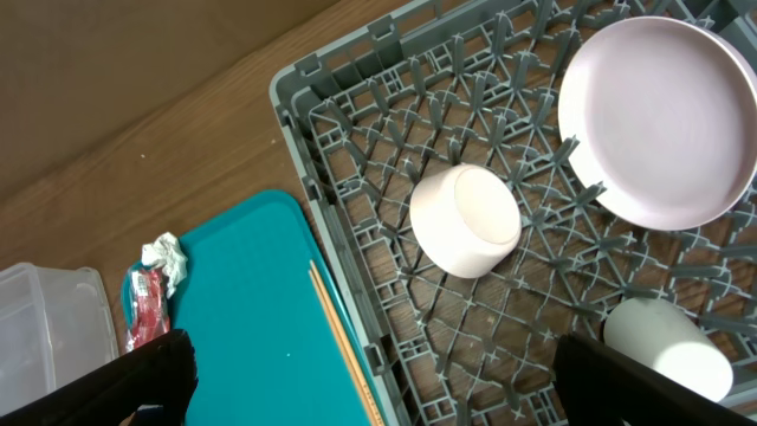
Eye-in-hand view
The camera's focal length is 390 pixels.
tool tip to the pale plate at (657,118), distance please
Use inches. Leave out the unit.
14
